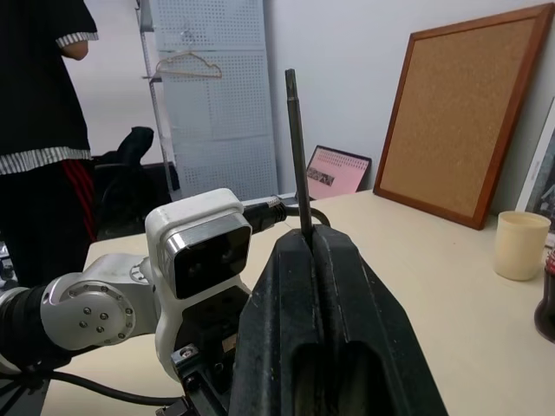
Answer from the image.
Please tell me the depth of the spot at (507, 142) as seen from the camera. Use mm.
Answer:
Approx. 590 millimetres
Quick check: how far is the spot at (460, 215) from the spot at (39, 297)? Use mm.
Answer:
Approx. 680 millimetres
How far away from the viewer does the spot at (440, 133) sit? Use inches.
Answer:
Approx. 28.5 inches
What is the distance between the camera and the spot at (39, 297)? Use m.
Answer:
Approx. 0.241 metres
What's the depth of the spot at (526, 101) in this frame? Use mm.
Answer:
Approx. 596 millimetres
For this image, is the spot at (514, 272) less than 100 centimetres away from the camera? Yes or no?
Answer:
Yes
